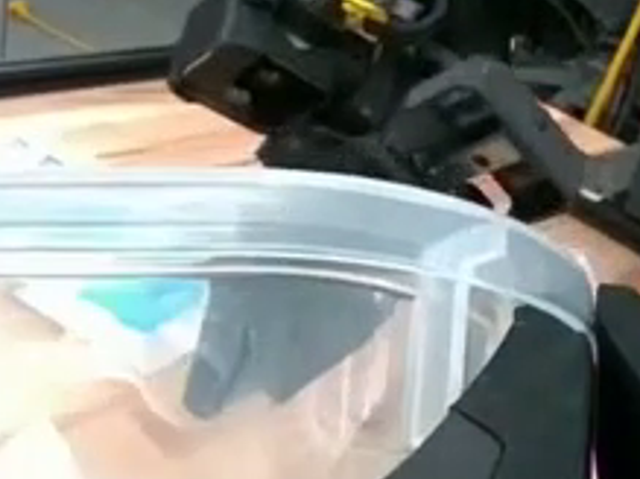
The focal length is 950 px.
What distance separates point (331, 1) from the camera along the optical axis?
0.33 metres

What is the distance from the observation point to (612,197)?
2.260ft

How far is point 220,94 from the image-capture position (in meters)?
0.34

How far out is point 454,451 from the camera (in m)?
0.07

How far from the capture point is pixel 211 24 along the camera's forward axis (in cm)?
33.0

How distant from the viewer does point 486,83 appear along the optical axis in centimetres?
27.6

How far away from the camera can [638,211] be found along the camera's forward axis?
0.67m
